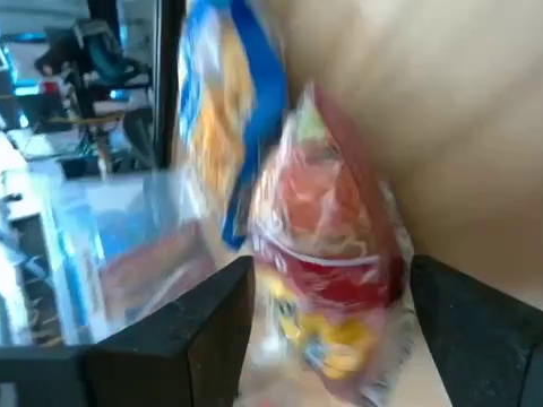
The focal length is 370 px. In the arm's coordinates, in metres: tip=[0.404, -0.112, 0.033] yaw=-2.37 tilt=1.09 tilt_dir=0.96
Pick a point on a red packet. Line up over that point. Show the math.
Red packet: at (333, 282)
Going straight down, the gripper lands at: (349, 263)
Error right in the image ≈ -0.002 m
Error up in the image ≈ -0.008 m
Image right, in the arm's axes = (cos(yaw), sin(yaw)) = (cos(-2.37), sin(-2.37)) = (-0.717, -0.697)
Image up, in the arm's axes = (-sin(yaw), cos(yaw)) = (0.697, -0.717)
Move = error right × image right + error up × image up = -0.002 × (-0.717, -0.697) + (-0.008) × (0.697, -0.717) = (-0.004, 0.007) m
Goal = tip + move = (0.404, -0.112) + (-0.004, 0.007) = (0.400, -0.105) m
Distance to move = √((-0.004)² + 0.007²) = 0.008 m
Lined up before the move (within 0.02 m)? 0.008 < 0.02, so yes
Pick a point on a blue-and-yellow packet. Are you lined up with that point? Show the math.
Blue-and-yellow packet: at (226, 124)
Going straight down, the gripper lands at: (349, 263)
Error right in the image ≈ -0.105 m
Error up in the image ≈ 0.013 m
Image right, in the arm's axes = (cos(yaw), sin(yaw)) = (cos(-2.37), sin(-2.37)) = (-0.717, -0.697)
Image up, in the arm's axes = (-sin(yaw), cos(yaw)) = (0.697, -0.717)
Move = error right × image right + error up × image up = -0.105 × (-0.717, -0.697) + 0.013 × (0.697, -0.717) = (0.084, 0.064) m
Goal = tip + move = (0.404, -0.112) + (0.084, 0.064) = (0.488, -0.048) m
Distance to move = √(0.084² + 0.064²) = 0.106 m
Lined up (within 0.02 m)? 0.106 ≥ 0.02, so no
